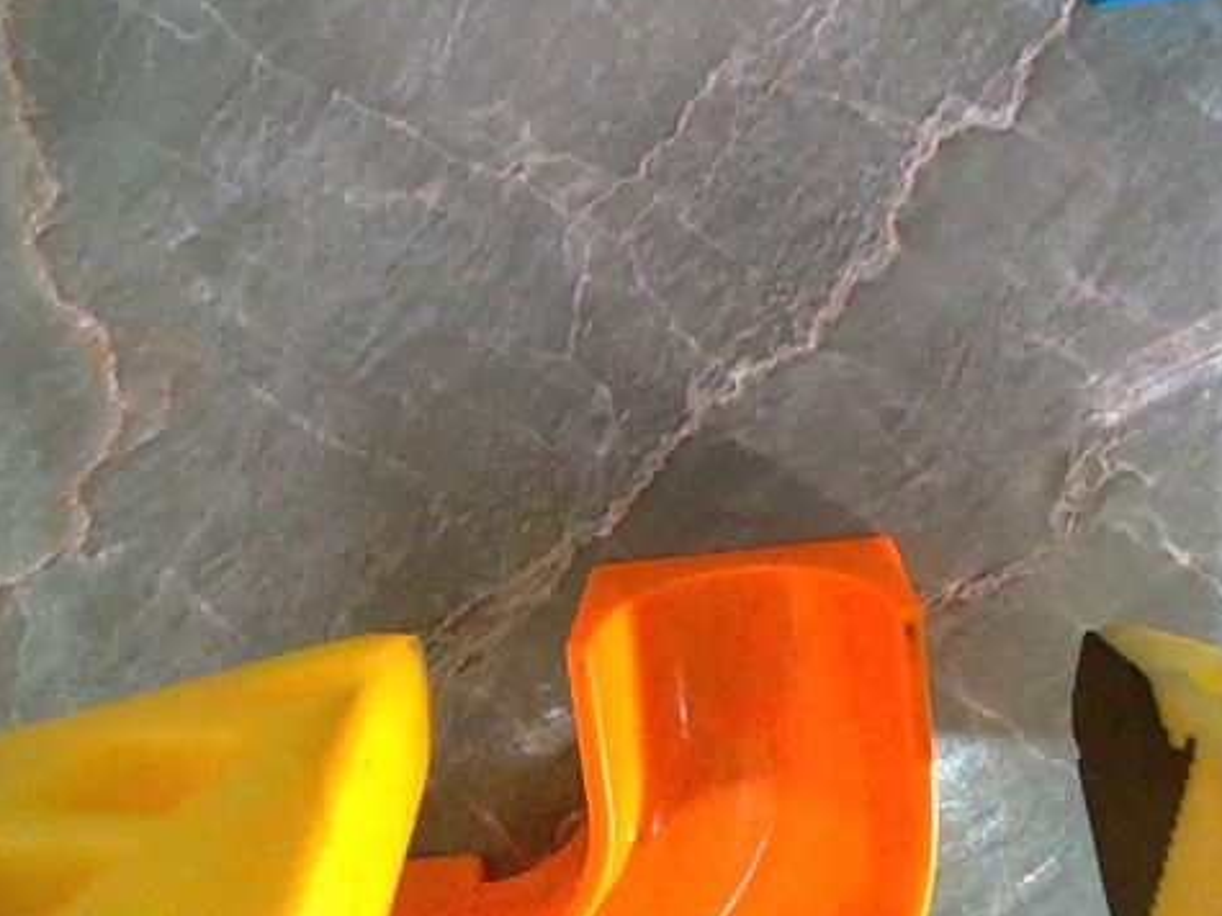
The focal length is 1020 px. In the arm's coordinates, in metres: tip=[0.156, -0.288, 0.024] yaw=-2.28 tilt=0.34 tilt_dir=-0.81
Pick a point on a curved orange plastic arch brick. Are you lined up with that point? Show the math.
Curved orange plastic arch brick: at (747, 719)
Going straight down, the gripper lands at: (733, 648)
Offset right in the image ≈ 0.002 m
Offset up in the image ≈ -0.008 m
Image right, in the arm's axes = (cos(yaw), sin(yaw)) = (cos(-2.28), sin(-2.28)) = (-0.651, -0.759)
Image up, in the arm's axes = (-sin(yaw), cos(yaw)) = (0.759, -0.651)
Move = offset right × image right + offset up × image up = 0.002 × (-0.651, -0.759) + (-0.008) × (0.759, -0.651) = (-0.007, 0.004) m
New position = tip + move = (0.156, -0.288) + (-0.007, 0.004) = (0.149, -0.284) m
Distance to move = √((-0.007)² + 0.004²) = 0.008 m
Lined up (within 0.02 m)? 0.008 < 0.02, so yes
